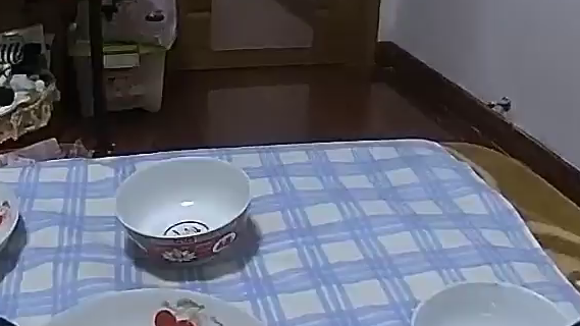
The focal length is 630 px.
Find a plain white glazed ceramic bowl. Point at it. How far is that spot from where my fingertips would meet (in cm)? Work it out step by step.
Where the fingertips would meet: pixel (299, 314), depth ≈ 12.9 cm
Plain white glazed ceramic bowl: pixel (185, 207), depth ≈ 54.4 cm
Ahead = object depth - fingertip depth = 54.4 - 12.9 = 41.5 cm
Right of the fingertips ≈ -9.7 cm
Down from the fingertips ≈ 2.1 cm
Straight-line distance = sqrt(ahead^2 + right^2 + down^2) = sqrt(41.5^2 + (-9.7)^2 + 2.1^2) = 42.7 cm
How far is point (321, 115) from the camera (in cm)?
204.1
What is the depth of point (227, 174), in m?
0.540
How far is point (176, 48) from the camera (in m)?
2.205
